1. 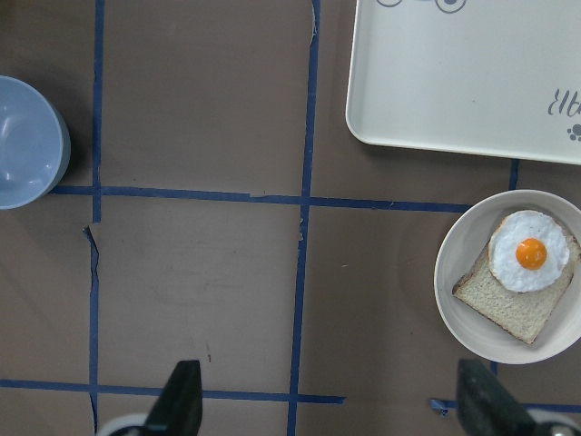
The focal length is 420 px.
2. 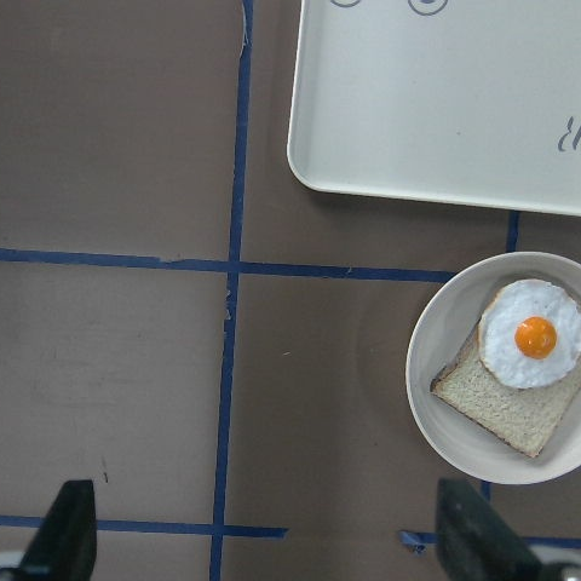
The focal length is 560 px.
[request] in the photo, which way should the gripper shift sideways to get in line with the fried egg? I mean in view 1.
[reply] right
